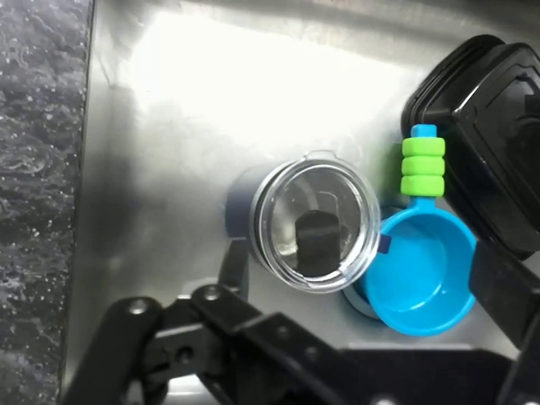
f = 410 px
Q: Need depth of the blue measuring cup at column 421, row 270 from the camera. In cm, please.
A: 40.0 centimeters
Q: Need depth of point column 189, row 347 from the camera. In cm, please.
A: 11.4 centimeters
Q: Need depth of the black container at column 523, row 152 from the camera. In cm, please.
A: 36.7 centimeters
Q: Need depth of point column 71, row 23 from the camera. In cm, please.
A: 18.7 centimeters
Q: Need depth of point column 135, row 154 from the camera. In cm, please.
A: 33.1 centimeters
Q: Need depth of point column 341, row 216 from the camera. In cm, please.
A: 27.1 centimeters
